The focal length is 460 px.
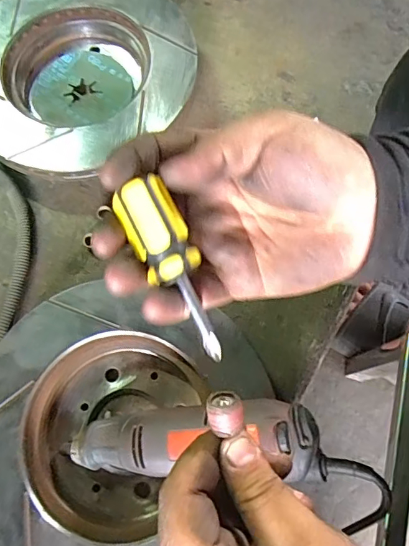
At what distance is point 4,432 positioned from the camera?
1.240 ft

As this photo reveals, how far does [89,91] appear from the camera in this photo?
51.5 cm

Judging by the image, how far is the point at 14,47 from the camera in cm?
50.2

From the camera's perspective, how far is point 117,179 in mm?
185

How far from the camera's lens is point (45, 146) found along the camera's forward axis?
0.455 meters

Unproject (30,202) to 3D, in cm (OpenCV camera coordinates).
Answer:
(-18.5, -7.5, 48.4)

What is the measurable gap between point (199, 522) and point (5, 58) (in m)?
0.510

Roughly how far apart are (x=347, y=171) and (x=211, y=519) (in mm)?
147

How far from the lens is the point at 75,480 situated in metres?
0.403

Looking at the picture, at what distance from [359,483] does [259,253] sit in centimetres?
52.3

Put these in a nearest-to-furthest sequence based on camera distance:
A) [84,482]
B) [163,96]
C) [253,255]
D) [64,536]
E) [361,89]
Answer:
[253,255] → [64,536] → [84,482] → [163,96] → [361,89]

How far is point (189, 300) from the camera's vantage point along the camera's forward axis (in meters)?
0.195

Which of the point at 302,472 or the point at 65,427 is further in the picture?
the point at 65,427

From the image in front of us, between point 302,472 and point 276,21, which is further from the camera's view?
point 276,21

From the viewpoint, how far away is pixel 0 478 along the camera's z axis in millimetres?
370

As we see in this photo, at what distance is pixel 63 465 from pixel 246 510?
267 millimetres

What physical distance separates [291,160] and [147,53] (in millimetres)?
369

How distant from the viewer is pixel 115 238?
0.190 metres

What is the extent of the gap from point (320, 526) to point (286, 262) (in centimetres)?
10.5

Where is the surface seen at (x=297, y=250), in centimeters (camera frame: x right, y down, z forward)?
(4.2, -1.0, 21.2)

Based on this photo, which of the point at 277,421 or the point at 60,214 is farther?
the point at 60,214

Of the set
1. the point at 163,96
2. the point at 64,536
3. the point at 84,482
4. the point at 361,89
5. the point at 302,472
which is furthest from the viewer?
the point at 361,89

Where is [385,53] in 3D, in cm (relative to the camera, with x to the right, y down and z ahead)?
(21.0, -25.5, 53.3)
